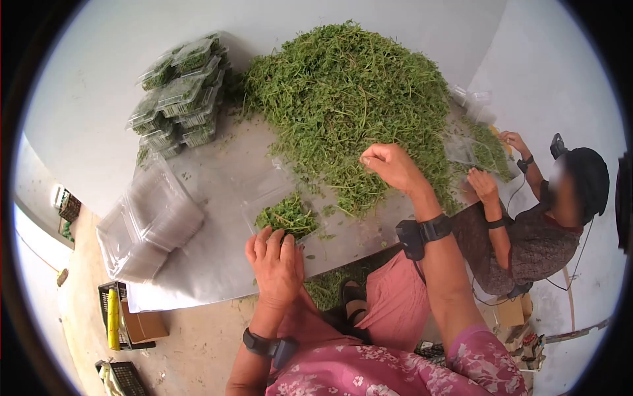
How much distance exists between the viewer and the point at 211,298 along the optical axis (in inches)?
12.80

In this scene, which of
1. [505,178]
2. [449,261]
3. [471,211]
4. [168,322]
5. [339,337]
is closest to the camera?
[449,261]

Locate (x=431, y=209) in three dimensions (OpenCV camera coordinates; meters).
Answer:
(0.173, 0.009, 0.293)

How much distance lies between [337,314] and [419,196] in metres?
0.514

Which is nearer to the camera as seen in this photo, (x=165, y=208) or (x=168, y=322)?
(x=165, y=208)

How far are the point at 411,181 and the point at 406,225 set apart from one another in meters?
0.071

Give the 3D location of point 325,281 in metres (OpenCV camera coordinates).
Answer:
(0.011, 0.435, 1.093)

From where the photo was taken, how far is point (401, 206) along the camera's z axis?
1.453 feet

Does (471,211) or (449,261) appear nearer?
(449,261)

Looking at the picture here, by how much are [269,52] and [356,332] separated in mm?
1094

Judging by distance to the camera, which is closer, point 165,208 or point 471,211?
point 165,208

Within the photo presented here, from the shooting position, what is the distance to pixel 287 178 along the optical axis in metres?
0.464

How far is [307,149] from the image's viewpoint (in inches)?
19.50

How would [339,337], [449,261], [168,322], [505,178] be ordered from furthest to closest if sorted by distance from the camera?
[168,322], [505,178], [339,337], [449,261]

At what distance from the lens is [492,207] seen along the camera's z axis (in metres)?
0.473

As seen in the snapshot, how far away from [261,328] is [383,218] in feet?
1.080

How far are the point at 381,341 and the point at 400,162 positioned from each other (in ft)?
1.212

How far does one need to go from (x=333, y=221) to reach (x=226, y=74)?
635mm

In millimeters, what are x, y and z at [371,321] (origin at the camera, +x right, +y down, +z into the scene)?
(104, 260, 385)

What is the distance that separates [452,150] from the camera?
57.8 cm

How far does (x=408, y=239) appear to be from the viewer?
1.003ft

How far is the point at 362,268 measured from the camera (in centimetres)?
104.9

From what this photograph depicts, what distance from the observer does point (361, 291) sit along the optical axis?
64.3cm
